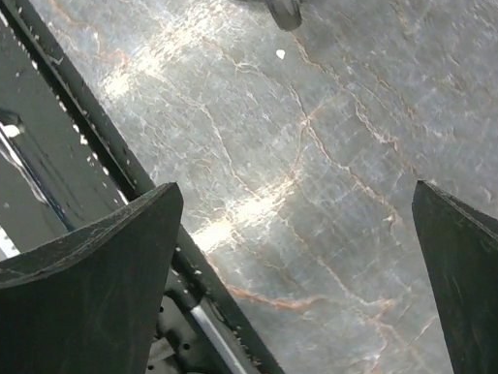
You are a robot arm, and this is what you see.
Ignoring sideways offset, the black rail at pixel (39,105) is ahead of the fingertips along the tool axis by 17.0 centimeters.
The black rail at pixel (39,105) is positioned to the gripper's left.
